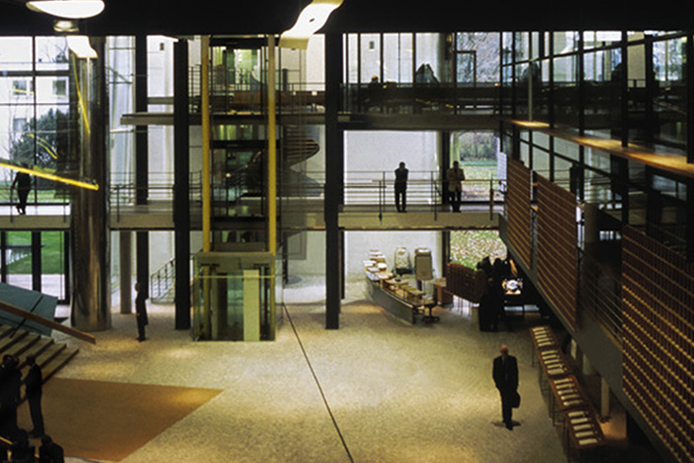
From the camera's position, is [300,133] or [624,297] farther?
[300,133]

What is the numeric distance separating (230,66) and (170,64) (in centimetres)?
530

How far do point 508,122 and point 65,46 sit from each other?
12.3 metres

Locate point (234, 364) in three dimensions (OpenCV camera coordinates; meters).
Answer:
(-2.13, 2.52, 18.66)

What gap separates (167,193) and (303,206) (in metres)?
4.78

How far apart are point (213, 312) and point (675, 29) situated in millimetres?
12976

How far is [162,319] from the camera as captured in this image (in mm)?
23116

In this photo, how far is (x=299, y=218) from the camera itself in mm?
22590

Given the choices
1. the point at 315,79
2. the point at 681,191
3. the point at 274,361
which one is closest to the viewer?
the point at 681,191

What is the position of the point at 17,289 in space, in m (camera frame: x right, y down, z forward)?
(-7.12, 1.26, 21.20)

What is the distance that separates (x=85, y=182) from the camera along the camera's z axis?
13.2 m

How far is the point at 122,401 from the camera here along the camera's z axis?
630 inches

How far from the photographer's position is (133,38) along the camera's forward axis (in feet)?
81.8

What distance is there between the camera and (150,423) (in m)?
14.7

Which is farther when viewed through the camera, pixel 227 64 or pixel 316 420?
pixel 227 64

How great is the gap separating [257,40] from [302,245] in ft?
28.3

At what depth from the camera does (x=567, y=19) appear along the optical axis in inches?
582

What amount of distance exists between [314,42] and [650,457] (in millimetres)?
18307

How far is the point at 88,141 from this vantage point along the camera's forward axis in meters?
21.8

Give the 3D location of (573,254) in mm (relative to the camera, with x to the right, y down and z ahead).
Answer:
(2974, 304, 12893)

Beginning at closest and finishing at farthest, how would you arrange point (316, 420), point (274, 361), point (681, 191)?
point (681, 191) → point (316, 420) → point (274, 361)

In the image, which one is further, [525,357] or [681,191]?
[525,357]

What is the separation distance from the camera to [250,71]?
21703mm
